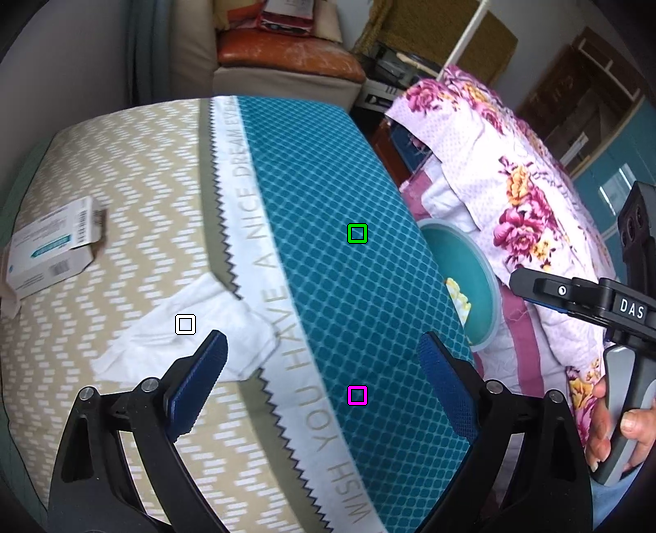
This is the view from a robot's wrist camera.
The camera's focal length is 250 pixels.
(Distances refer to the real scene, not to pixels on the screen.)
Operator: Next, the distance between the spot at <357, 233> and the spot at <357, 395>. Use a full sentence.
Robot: The real-world distance between the spot at <357, 233> and the spot at <357, 395> is approximately 16.2 centimeters.
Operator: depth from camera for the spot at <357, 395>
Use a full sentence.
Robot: The estimated depth of the spot at <357, 395> from the camera is 18.6 centimeters.
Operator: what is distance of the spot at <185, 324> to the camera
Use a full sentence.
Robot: The camera is separated from the spot at <185, 324> by 17.0 centimeters.
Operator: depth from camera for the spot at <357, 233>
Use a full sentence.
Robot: The range from the camera to the spot at <357, 233> is 26.4 centimeters.
